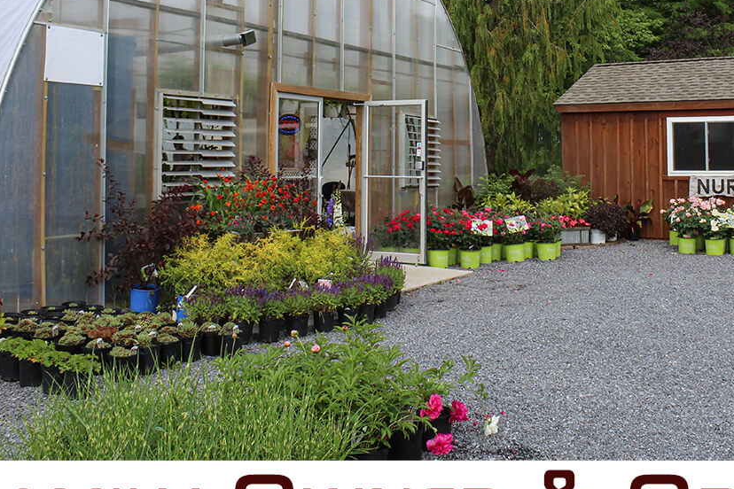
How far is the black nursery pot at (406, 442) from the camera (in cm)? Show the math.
Opposite edges: (389, 443), (423, 443)
Physical size ~ 15.3 cm
Apparent size = 423 - 389 = 34 px
Focal length ~ 730 px
Distance = focal length * physical size / apparent size = 730 * 15.3 / 34 = 328.5 cm
